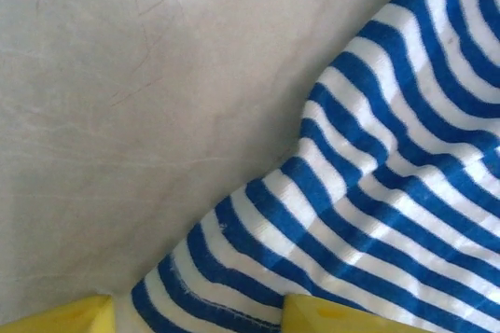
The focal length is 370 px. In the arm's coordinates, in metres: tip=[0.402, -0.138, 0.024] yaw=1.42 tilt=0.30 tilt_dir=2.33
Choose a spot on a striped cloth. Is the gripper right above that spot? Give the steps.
Striped cloth: pixel (376, 221)
Going straight down, the gripper lands at: (199, 314)
Error right in the image: about 0.046 m
Error up in the image: about 0.022 m
Image right, in the arm's axes = (cos(yaw), sin(yaw)) = (cos(1.42), sin(1.42)) = (0.150, 0.989)
Image up, in the arm's axes = (-sin(yaw), cos(yaw)) = (-0.989, 0.150)
Move = error right * image right + error up * image up = 0.046 * (0.150, 0.989) + 0.022 * (-0.989, 0.150) = (-0.015, 0.049) m
Goal = tip + move = (0.402, -0.138) + (-0.015, 0.049) = (0.387, -0.089) m
Distance to move = sqrt((-0.015)^2 + 0.049^2) = 0.051 m
Lined up (within 0.02 m)? 0.051 >= 0.02, so no
